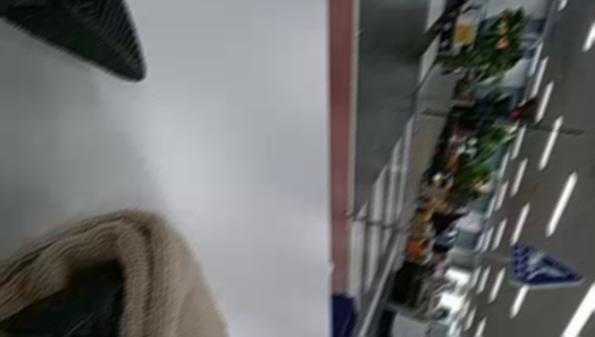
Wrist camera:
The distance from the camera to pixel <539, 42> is 964 centimetres.
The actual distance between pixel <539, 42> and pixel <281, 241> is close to 1185 centimetres.
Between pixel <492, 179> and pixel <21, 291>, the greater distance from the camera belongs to pixel <492, 179>.
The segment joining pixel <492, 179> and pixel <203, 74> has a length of 1157 centimetres.
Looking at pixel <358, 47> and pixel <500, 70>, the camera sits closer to pixel <358, 47>.
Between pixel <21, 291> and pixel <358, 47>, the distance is 317 centimetres.
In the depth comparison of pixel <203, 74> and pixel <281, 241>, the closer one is pixel <203, 74>.
